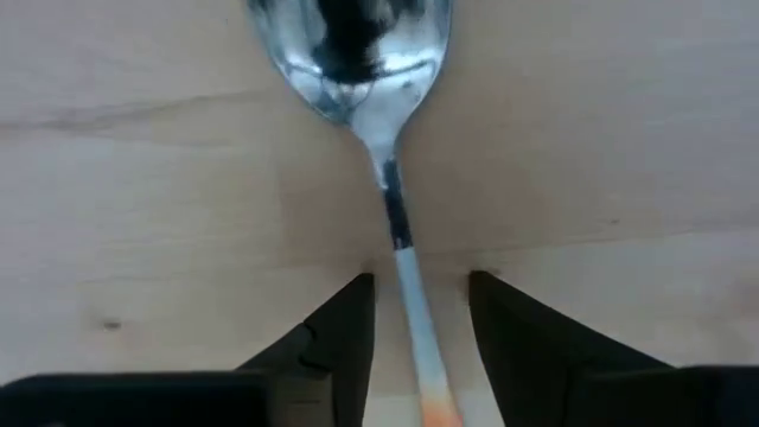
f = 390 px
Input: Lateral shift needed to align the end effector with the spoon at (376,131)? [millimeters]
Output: 12 millimetres to the left.
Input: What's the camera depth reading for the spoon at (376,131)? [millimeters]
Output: Approx. 94 millimetres.
